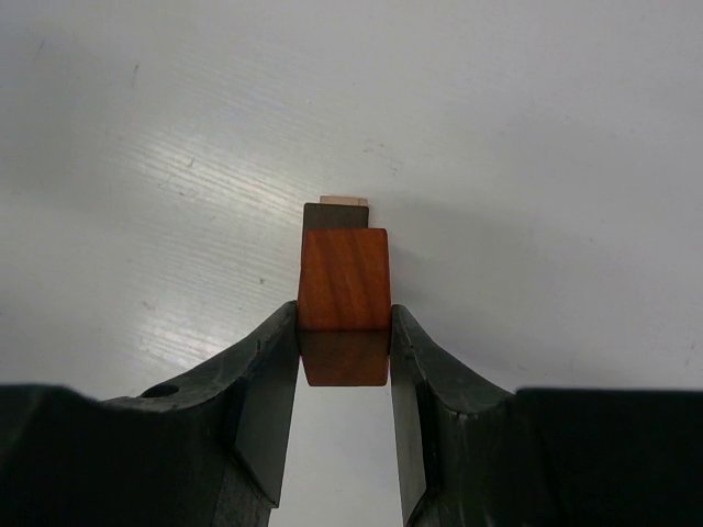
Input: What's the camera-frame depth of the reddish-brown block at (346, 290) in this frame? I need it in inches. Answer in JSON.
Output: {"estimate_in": 5.5}
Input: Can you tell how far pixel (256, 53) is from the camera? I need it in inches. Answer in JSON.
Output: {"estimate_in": 11.3}
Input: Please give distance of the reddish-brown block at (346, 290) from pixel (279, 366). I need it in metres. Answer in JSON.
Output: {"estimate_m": 0.037}
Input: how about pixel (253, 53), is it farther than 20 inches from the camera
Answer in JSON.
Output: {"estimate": false}
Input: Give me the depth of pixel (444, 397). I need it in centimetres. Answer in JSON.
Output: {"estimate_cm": 7.1}
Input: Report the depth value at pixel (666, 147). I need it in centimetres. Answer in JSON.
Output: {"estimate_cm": 29.0}
